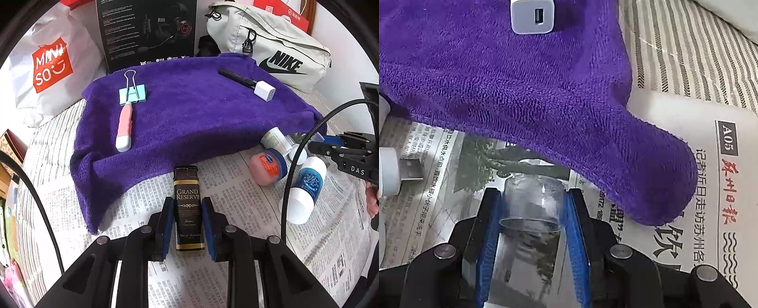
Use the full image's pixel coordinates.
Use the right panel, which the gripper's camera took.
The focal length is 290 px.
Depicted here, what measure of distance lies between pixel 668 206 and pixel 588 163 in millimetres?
40

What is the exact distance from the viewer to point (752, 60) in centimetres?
19.5

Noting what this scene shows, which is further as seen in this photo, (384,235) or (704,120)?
(704,120)

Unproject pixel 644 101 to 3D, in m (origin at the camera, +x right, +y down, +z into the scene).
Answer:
(0.044, -0.029, 0.157)

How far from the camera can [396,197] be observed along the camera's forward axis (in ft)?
0.396

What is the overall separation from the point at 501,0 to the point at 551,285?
0.186 m

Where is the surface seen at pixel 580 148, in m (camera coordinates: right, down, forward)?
(0.005, -0.002, 0.118)

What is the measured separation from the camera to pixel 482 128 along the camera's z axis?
12.8 cm

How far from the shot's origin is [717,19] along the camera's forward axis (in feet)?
0.697

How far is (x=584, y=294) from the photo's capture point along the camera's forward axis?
7.3cm

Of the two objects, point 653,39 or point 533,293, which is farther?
point 653,39

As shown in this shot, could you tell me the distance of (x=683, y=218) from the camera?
0.130 meters

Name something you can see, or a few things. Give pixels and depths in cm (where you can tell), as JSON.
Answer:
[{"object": "small white USB lamp", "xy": [383, 165], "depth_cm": 10.6}, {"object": "small clear cup", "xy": [534, 203]}]

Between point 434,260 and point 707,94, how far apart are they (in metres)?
0.176

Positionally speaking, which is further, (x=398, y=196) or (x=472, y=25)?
(x=472, y=25)

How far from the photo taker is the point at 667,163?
0.110m

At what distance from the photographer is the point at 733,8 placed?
18.6 cm

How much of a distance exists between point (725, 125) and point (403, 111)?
0.180 m
